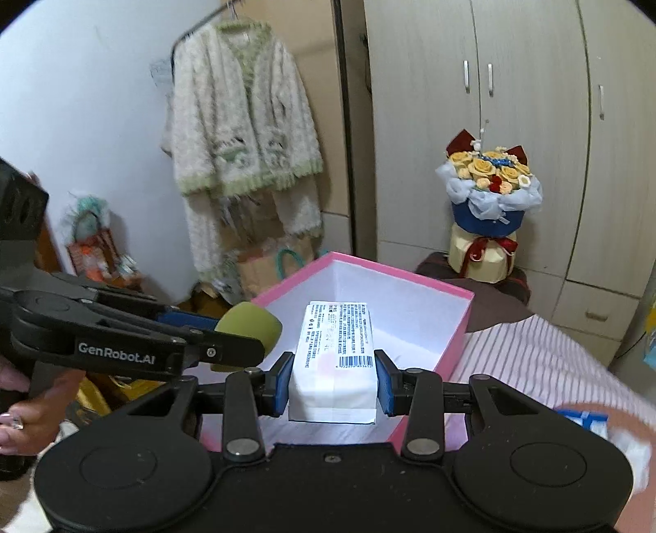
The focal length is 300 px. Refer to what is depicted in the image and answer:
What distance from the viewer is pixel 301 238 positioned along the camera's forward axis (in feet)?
4.312

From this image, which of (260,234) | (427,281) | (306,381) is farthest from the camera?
(260,234)

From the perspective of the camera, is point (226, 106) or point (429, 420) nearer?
point (429, 420)

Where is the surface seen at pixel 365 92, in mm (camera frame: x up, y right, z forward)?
(814, 136, 1065)

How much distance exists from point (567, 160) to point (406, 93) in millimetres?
544

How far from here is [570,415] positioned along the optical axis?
261 millimetres

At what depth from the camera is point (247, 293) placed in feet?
4.122

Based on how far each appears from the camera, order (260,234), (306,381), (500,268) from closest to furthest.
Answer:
(306,381)
(500,268)
(260,234)

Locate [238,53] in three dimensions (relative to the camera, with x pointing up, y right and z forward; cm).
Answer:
(81.1, -32.2, 78.0)

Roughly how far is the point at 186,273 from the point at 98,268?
65.3 cm

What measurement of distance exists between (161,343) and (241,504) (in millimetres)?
84

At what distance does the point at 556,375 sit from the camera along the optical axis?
0.330 m

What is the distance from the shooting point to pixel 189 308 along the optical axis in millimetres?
1649

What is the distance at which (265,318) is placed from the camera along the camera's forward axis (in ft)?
0.653

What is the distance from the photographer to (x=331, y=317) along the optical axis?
0.164 metres

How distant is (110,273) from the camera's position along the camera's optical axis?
999 mm

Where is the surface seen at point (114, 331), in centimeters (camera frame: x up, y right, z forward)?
(-1.5, -7.8, 8.8)

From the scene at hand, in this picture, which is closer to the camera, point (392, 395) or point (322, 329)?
point (392, 395)

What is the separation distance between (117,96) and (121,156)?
304 mm

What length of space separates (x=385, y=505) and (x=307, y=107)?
3.991 feet

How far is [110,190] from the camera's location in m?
1.093

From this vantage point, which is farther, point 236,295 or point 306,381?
point 236,295

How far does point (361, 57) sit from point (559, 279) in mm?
1132
